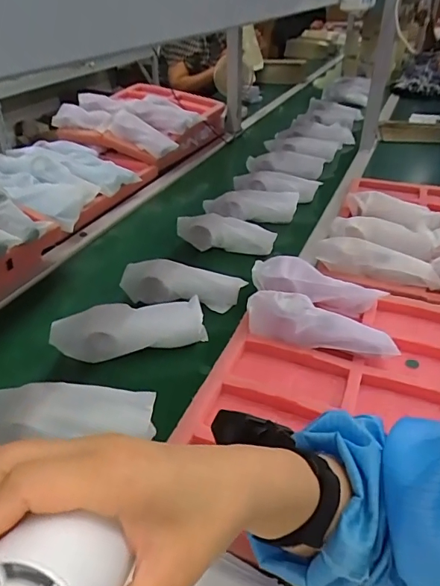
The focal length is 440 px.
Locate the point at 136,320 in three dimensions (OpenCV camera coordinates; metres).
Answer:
(-0.116, 0.038, 0.609)

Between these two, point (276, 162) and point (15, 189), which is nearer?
point (15, 189)

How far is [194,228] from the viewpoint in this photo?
2.713ft

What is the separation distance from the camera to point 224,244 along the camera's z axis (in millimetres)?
832

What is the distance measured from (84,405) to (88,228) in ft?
1.708

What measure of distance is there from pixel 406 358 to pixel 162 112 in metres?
0.890

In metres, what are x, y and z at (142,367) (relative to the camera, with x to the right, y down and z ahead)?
(-0.109, 0.106, 0.619)

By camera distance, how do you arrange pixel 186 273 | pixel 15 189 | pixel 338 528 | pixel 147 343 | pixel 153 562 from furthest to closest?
pixel 15 189 → pixel 186 273 → pixel 147 343 → pixel 338 528 → pixel 153 562

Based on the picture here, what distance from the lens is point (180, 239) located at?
84.2cm

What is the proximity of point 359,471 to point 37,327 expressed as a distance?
68.3cm

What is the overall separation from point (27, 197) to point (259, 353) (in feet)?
1.921

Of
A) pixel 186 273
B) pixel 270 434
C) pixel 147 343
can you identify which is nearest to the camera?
pixel 270 434

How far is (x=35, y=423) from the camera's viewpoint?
1.524ft

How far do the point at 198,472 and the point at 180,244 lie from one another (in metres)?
0.669

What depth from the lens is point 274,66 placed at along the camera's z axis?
2017mm

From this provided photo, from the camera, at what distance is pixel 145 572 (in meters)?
0.187

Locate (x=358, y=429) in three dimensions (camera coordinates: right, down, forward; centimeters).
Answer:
(10.7, 10.5, 33.8)

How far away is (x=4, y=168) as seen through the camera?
993 millimetres

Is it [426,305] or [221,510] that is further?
[426,305]

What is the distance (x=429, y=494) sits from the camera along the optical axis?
275mm

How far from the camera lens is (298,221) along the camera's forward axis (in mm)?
1020

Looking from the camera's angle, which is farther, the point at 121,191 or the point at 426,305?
the point at 121,191

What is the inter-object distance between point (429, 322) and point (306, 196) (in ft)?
1.507
